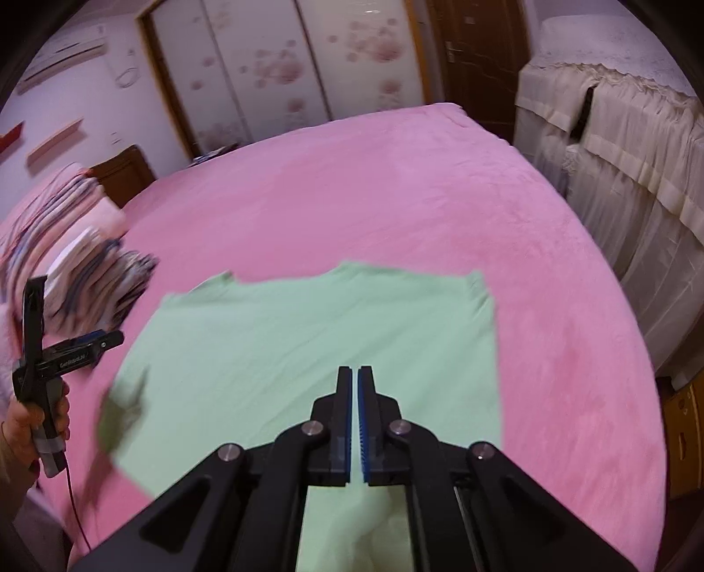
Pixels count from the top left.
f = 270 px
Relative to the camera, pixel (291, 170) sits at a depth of 24.9in.
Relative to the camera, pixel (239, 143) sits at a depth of 70.3in.
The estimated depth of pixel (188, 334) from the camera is 11.7in.
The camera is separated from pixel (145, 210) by 38.9in.
